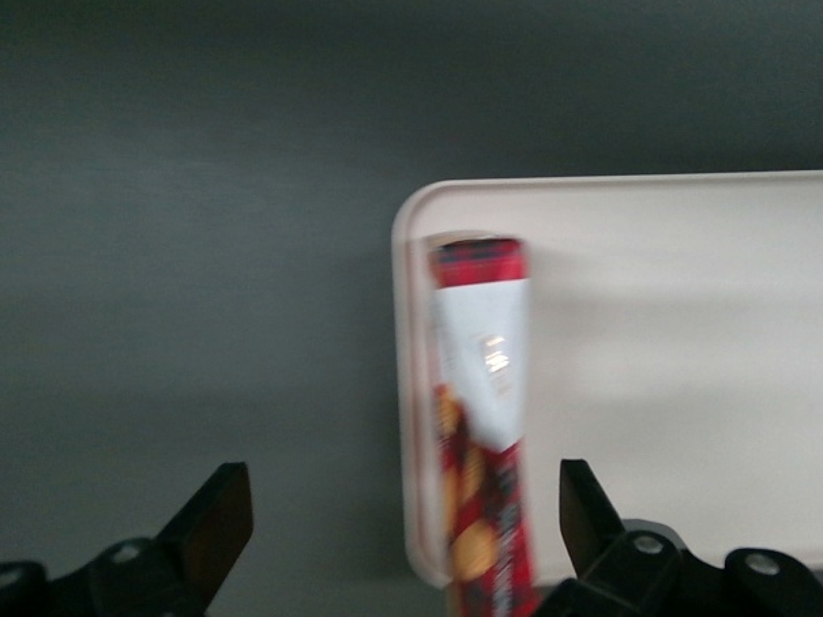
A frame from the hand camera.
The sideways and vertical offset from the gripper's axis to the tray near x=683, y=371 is 17 cm right and 3 cm down.
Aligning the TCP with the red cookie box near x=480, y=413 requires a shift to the right.
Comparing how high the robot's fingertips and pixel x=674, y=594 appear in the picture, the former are higher.
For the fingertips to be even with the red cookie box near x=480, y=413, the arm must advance 8 cm.
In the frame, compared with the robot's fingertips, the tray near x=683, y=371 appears higher.
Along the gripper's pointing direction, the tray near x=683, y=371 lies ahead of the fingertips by 18 cm.
